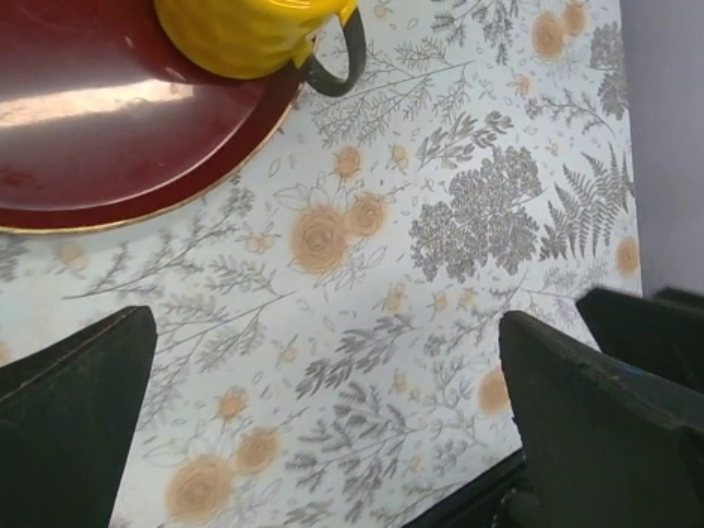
Should the robot shift its gripper right or left to close the space between the gripper and the red tray seen at (33,104)?

Left.

After a forward step of 6.5 cm, would the gripper's fingertips sit beyond the red tray seen at (33,104)?

Nope.

